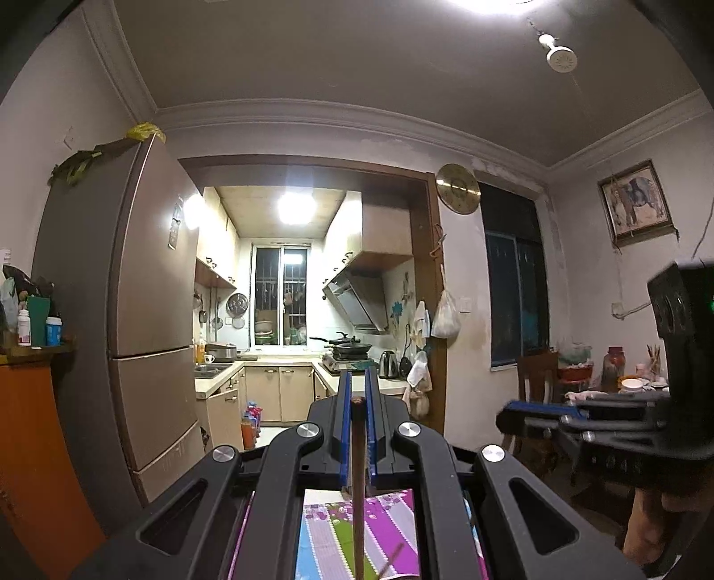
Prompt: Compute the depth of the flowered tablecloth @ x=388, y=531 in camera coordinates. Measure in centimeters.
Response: 45.6 cm from the camera.

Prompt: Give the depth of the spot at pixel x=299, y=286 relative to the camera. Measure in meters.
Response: It's roughly 3.621 m from the lens.

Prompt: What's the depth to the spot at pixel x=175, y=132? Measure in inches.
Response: Roughly 46.1 in.

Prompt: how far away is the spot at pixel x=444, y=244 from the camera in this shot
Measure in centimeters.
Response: 153.0 cm or so.

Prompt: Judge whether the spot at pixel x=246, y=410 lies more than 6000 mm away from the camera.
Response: nope

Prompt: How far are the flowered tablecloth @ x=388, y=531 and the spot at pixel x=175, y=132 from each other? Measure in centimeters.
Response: About 209.3 cm apart.

